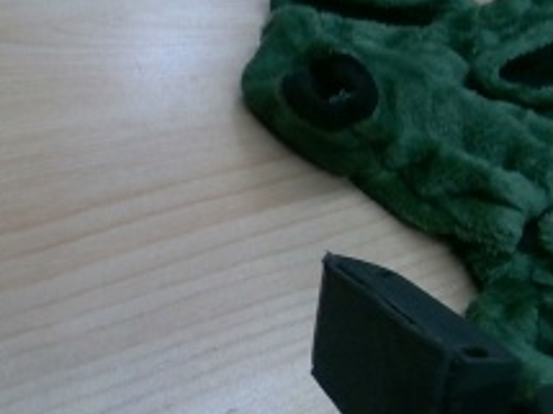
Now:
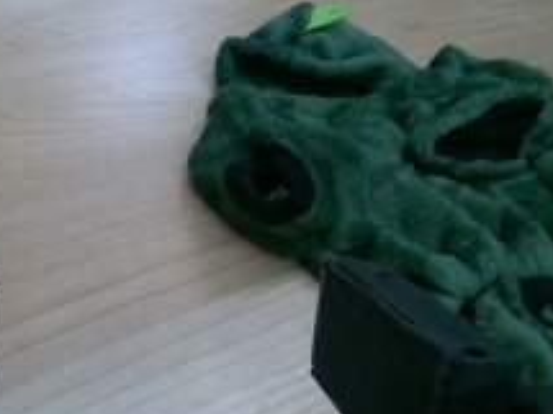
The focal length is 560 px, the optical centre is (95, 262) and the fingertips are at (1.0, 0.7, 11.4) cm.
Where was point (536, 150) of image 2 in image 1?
out of view
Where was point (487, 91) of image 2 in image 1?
out of view
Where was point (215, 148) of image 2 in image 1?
[270, 64]
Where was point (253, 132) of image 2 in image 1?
[312, 46]
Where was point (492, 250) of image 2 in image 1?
out of view
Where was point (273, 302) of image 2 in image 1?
[325, 216]
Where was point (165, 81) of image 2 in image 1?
[218, 7]
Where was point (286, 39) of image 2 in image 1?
out of view
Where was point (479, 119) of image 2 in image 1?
[550, 47]
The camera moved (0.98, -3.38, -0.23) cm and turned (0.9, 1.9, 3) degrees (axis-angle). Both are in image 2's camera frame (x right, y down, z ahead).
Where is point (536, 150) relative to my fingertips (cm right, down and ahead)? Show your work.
Same point in image 1: out of view, so can't triangulate
Estimated depth ≈ 23.4 cm
Right of the camera ≈ 18.6 cm
Down from the camera ≈ -4.8 cm
Offset = (right, down, depth) − fingertips = (18.6, -4.8, 23.4) − (1.0, 0.7, 11.4) = (17.6, -5.5, 12.0) cm
Between the fingers? no
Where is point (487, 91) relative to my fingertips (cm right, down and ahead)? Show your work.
Same point in image 1: out of view, so can't triangulate
Estimated depth ≈ 24.7 cm
Right of the camera ≈ 17.5 cm
Down from the camera ≈ -7.7 cm
Offset = (right, down, depth) − fingertips = (17.5, -7.7, 24.7) − (1.0, 0.7, 11.4) = (16.5, -8.4, 13.3) cm
Between the fingers? no
